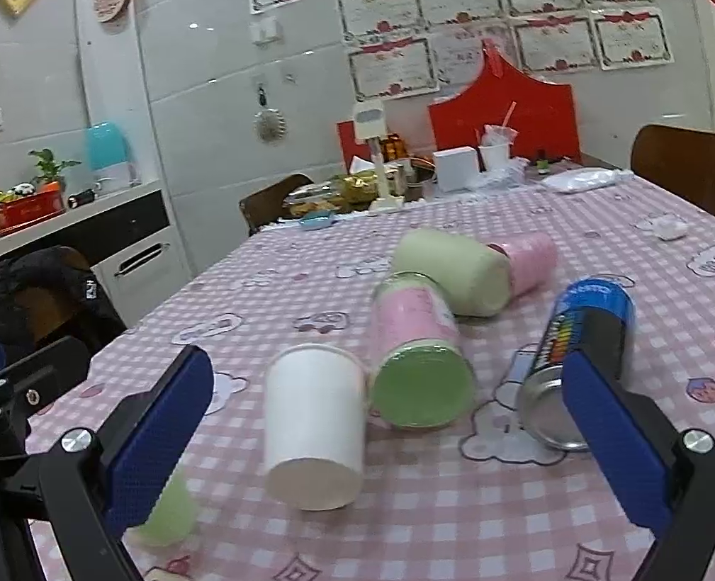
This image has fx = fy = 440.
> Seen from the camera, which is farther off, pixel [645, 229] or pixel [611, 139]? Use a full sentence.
Of pixel [645, 229] and pixel [611, 139], the one farther from the camera is pixel [611, 139].
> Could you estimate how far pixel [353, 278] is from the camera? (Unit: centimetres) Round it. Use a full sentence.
The distance between the lens and pixel [353, 278] is 57 centimetres.
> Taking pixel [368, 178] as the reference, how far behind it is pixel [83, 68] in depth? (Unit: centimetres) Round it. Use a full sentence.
The depth of pixel [83, 68] exceeds that of pixel [368, 178] by 42 centimetres.
